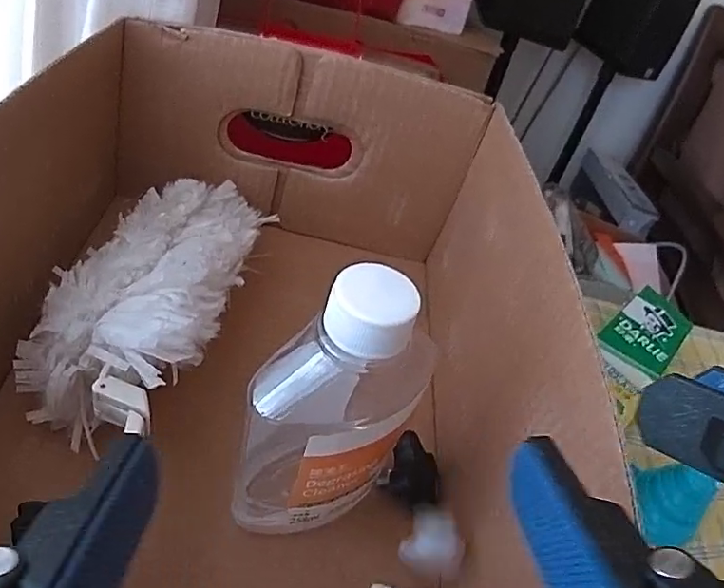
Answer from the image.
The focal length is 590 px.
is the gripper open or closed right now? the gripper is open.
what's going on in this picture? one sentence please a gripper is reaching into a cardboard box that holds a white fluffy duster, a clear bottle with a white cap and a few smaller items.
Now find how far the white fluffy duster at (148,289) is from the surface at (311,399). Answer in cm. about 11.3 cm
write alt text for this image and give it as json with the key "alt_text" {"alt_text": "view from a gripper with blue-tipped fingers over a cardboard box containing a white duster and a clear degreasing cleaner bottle with an orange and white label"}
